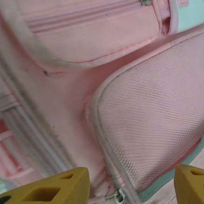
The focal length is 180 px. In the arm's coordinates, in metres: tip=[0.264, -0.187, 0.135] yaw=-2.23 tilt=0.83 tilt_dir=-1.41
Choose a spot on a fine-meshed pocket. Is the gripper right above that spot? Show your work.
Fine-meshed pocket: at (167, 122)
Spot straight below the gripper: (87, 158)
Offset right in the picture ≈ 0.063 m
Offset up in the picture ≈ 0.028 m
Picture right, in the arm's axes = (cos(yaw), sin(yaw)) = (cos(-2.23), sin(-2.23)) = (-0.612, -0.790)
Picture up, in the arm's axes = (-sin(yaw), cos(yaw)) = (0.790, -0.612)
Move = offset right × picture right + offset up × picture up = 0.063 × (-0.612, -0.790) + 0.028 × (0.790, -0.612) = (-0.016, -0.067) m
New position = tip + move = (0.264, -0.187) + (-0.016, -0.067) = (0.248, -0.254) m
Distance to move = √((-0.016)² + (-0.067)²) = 0.069 m
Lined up (within 0.02 m)? 0.069 ≥ 0.02, so no
